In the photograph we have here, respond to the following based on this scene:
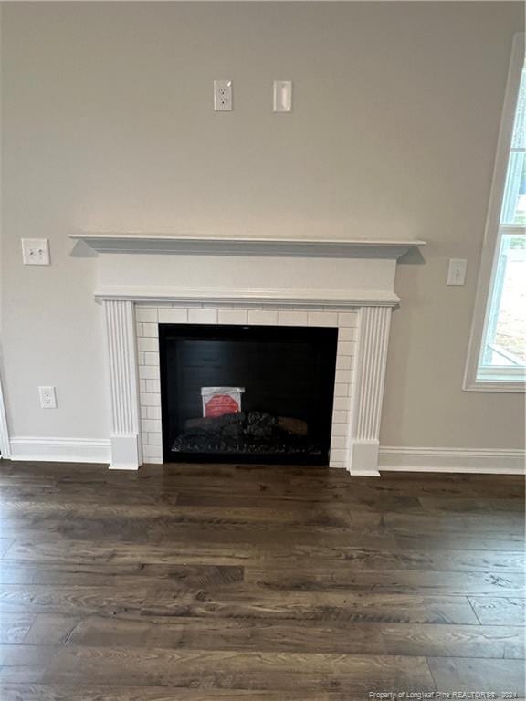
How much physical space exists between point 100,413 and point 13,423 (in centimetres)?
49

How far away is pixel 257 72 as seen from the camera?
2027mm

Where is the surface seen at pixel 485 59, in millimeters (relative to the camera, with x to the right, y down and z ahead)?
(973, -1272, 2004)

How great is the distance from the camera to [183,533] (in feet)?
6.37

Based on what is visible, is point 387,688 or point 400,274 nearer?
point 387,688

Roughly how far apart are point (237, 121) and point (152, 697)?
2173 mm

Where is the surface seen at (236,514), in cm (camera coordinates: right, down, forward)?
(-12, 74, 208)

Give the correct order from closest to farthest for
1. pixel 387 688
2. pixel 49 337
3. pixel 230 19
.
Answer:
pixel 387 688, pixel 230 19, pixel 49 337

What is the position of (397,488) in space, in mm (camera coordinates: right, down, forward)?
(682, 701, 2320)

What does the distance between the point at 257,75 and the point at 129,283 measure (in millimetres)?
1114

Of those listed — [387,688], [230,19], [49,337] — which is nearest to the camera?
[387,688]

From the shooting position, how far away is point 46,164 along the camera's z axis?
215cm

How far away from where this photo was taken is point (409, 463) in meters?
2.50

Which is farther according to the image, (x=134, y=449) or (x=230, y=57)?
(x=134, y=449)

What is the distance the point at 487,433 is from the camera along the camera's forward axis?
2.46 m

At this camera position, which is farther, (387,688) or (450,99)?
(450,99)

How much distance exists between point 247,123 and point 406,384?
1.50 metres

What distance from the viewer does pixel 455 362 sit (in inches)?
93.0

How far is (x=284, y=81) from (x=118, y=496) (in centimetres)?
206

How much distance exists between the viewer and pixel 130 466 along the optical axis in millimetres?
2453

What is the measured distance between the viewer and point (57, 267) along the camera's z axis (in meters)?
2.28

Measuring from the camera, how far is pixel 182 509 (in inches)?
82.8

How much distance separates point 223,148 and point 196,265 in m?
0.55
